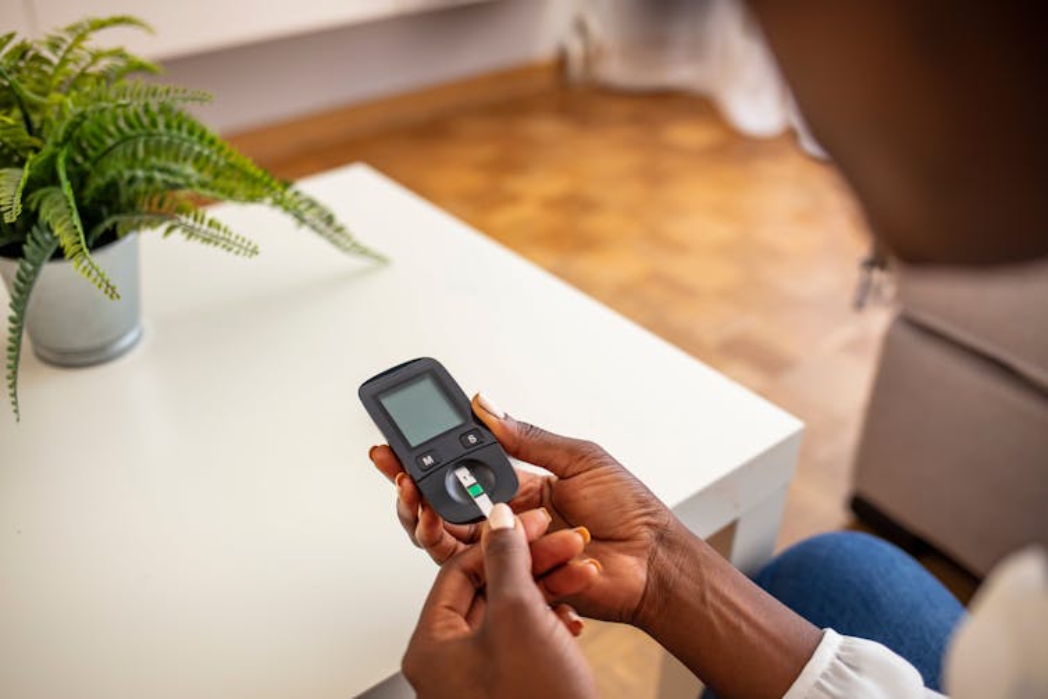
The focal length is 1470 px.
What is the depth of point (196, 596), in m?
0.906
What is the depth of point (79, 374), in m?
1.090
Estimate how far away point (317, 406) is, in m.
1.058
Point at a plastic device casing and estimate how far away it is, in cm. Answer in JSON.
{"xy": [442, 445], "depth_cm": 92.8}
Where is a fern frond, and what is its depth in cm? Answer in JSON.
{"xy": [120, 106], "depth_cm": 102.7}
